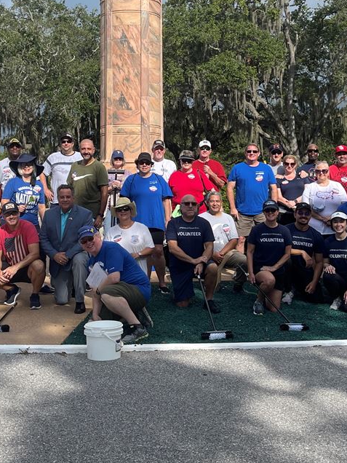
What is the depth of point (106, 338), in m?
5.848
